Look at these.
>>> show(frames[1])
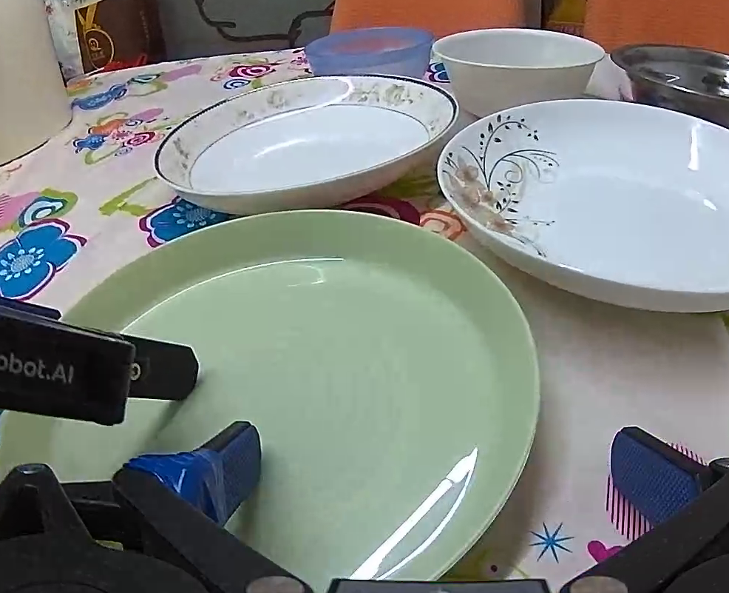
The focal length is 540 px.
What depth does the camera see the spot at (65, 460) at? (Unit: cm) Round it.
17 cm.
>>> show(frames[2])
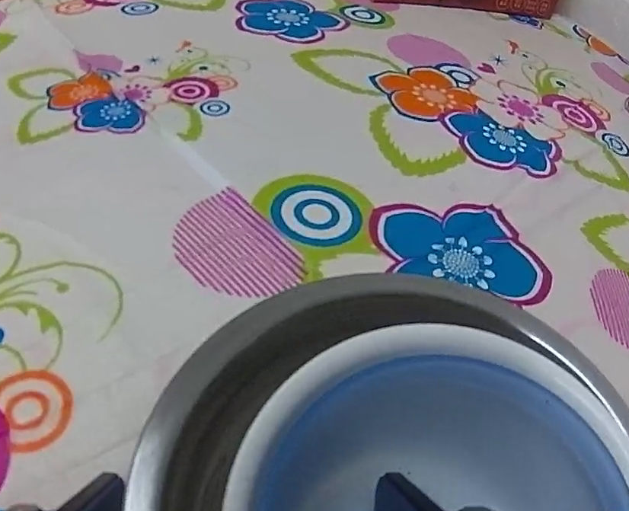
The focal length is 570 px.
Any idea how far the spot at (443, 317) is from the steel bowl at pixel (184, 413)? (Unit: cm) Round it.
8 cm.
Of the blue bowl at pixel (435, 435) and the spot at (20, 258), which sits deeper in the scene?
The spot at (20, 258).
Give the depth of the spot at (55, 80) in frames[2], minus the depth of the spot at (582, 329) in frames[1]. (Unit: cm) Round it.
11 cm.
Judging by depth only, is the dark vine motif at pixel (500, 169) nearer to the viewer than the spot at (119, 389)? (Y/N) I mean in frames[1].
N.
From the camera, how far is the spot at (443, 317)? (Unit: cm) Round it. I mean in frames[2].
16 cm.
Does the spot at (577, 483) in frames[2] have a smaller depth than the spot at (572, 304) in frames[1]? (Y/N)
Y.
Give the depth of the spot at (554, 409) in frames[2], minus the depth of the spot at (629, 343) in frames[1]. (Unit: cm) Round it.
-4 cm.
